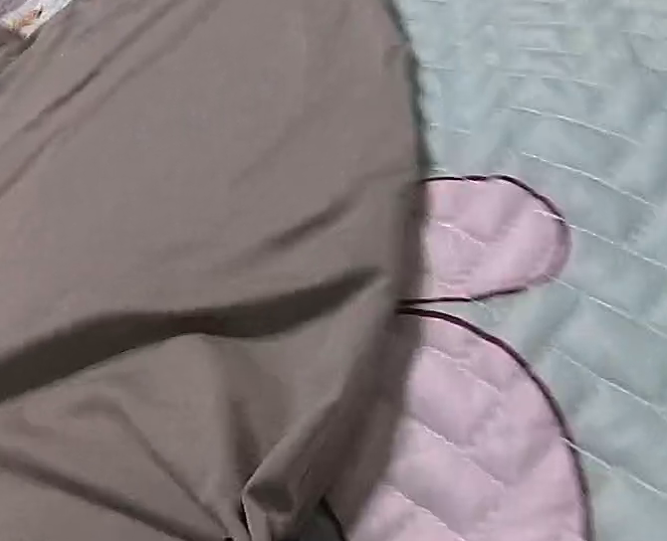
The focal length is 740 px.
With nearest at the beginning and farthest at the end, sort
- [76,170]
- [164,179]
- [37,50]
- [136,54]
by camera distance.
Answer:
1. [164,179]
2. [76,170]
3. [136,54]
4. [37,50]

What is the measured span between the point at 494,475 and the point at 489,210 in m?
0.08

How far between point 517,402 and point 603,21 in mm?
144

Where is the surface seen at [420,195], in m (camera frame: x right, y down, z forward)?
(0.024, -0.021, 0.207)

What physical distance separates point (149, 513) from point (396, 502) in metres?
0.06

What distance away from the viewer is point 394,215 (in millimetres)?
201

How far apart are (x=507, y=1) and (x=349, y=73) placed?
66mm

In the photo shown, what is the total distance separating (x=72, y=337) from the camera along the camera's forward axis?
21.2 centimetres

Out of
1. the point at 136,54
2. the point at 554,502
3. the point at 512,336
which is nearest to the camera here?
the point at 554,502

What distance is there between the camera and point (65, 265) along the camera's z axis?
284mm

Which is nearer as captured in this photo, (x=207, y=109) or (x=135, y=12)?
(x=207, y=109)

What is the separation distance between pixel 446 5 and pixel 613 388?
0.20 metres

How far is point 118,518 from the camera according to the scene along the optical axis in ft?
0.54

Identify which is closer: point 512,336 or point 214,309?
point 512,336

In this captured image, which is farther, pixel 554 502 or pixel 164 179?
pixel 164 179

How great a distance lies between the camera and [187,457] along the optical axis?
0.16m

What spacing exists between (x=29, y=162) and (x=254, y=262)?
243 mm

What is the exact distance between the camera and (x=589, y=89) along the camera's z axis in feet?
0.67

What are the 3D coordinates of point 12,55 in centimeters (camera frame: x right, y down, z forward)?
(-29.2, -21.1, 63.0)

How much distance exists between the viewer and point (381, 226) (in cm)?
20.1

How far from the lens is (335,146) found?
0.24m

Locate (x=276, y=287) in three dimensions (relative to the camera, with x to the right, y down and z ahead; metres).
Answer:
(-0.015, 0.005, 0.201)

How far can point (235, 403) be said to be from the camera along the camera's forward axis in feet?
0.55
